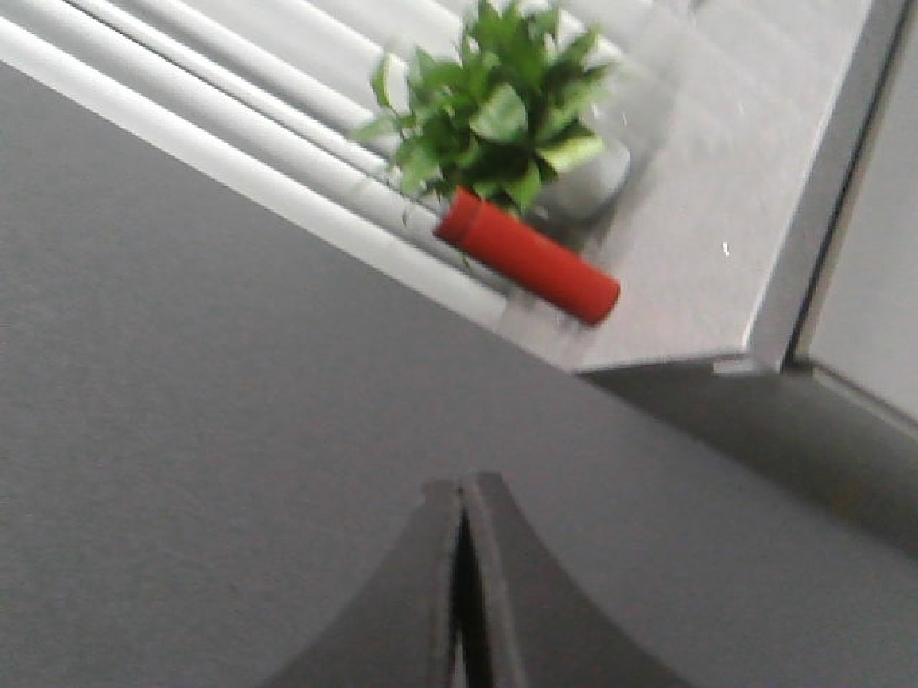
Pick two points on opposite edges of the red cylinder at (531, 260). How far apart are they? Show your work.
Physical size ≈ 21.4 cm
Opposite edges: (446, 210), (613, 309)
Apparent size = √((613 - 446)² + (309 - 210)²) = 194 px
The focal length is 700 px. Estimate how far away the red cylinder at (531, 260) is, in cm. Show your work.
Depth = focal length · physical size / apparent size = 700 · 21.4 / 194 = 77.2 cm
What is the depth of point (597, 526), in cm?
45.3
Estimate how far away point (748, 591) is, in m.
0.465
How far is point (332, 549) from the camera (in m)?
0.354
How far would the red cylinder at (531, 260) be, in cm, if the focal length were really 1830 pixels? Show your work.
Depth = focal length · physical size / apparent size = 1830 · 21.4 / 194 = 201.9 cm
